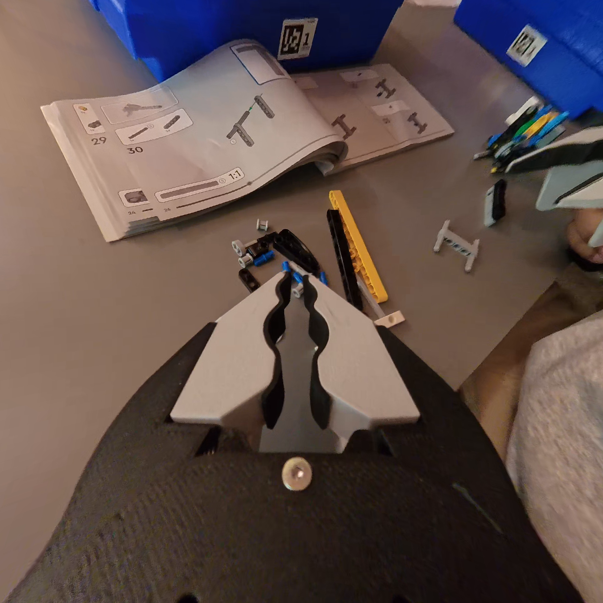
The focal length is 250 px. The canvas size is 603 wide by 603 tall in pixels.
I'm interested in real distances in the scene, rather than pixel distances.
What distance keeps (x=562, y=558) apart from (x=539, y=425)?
0.221 ft

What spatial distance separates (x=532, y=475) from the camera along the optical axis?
16.0 centimetres

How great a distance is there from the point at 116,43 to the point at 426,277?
34.0 centimetres

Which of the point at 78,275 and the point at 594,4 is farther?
the point at 594,4

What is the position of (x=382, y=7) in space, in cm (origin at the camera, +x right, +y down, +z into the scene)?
(8.4, -30.4, 26.1)

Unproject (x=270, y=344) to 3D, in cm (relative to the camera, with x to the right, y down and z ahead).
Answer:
(-1.1, 1.5, 8.7)

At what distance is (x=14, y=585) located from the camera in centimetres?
10.0

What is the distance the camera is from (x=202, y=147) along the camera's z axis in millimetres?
192

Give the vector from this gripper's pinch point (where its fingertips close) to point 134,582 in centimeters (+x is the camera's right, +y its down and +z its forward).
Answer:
(-2.5, 5.7, -11.5)

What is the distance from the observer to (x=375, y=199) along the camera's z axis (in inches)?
9.01

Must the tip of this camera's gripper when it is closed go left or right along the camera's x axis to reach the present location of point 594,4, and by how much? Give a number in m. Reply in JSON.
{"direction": "right", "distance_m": 0.370}

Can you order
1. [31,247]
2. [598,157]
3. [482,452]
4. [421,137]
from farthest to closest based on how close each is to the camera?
[421,137] > [598,157] > [31,247] > [482,452]

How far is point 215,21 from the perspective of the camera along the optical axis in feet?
0.633

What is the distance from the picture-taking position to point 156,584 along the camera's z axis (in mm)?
38

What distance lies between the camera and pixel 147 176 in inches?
6.86

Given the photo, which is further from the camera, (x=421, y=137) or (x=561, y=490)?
(x=421, y=137)

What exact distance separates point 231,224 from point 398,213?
14.8cm

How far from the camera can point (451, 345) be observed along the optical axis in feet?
0.622

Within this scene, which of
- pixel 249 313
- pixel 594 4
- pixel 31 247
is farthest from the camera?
pixel 594 4

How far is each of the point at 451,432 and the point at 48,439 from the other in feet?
0.551

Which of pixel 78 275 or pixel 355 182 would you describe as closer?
pixel 78 275

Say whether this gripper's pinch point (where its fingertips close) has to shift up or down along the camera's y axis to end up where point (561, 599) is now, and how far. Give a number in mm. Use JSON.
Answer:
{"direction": "down", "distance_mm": 61}

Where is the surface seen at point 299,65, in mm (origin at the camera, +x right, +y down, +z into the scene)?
(-2, -248, 267)

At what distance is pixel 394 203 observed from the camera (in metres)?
0.233

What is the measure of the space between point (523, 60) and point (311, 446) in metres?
0.623

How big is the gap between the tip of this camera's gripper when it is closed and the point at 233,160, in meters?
0.111

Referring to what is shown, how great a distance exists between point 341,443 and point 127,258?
0.171 metres
